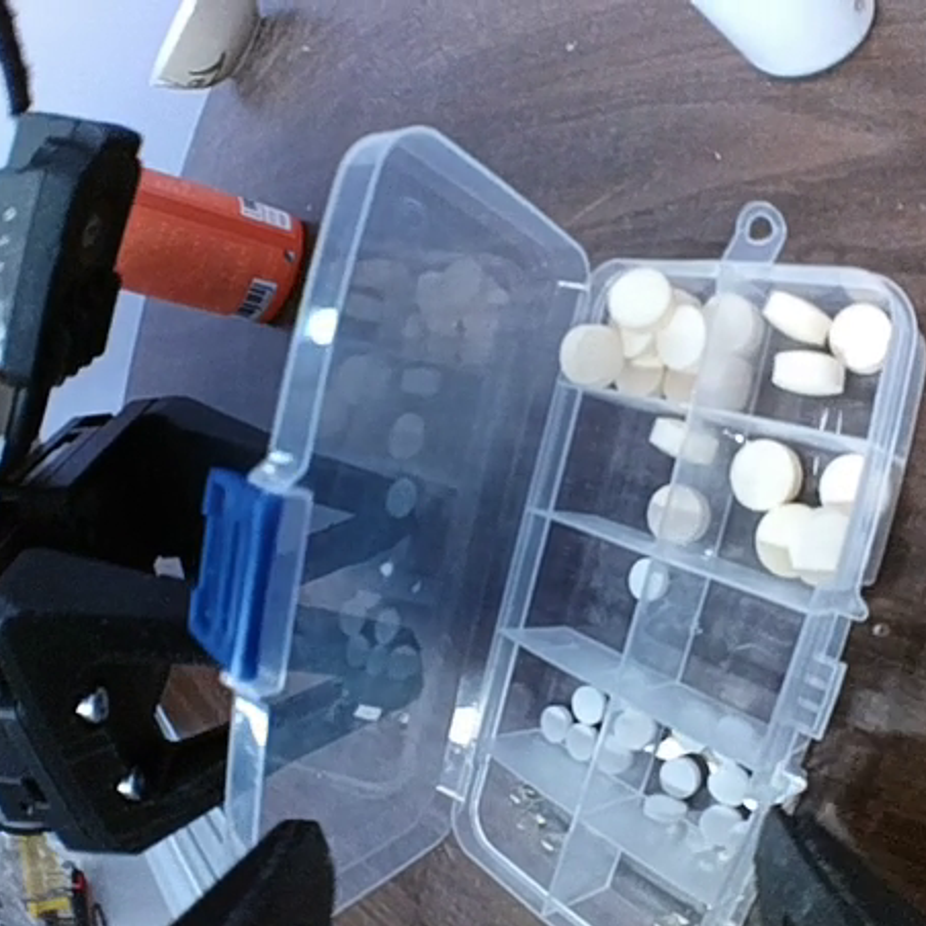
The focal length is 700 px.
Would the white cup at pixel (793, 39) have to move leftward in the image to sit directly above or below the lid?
yes
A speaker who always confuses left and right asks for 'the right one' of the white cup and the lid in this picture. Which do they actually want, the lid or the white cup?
the lid
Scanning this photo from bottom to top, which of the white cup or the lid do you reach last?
the white cup
